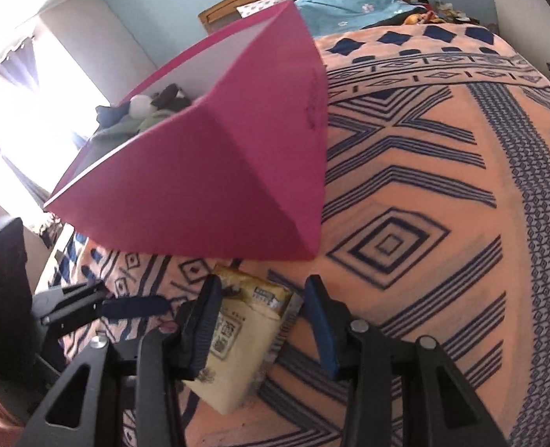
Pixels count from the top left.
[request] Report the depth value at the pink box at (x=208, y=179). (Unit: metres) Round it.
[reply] 0.09
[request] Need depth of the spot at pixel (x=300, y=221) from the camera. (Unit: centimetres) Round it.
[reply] 12
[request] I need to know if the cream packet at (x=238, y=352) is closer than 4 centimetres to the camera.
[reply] No.
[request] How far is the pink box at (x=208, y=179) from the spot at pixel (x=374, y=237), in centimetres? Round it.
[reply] 10
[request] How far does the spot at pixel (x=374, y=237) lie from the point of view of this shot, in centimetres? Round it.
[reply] 13
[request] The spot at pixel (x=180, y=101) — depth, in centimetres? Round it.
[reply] 28
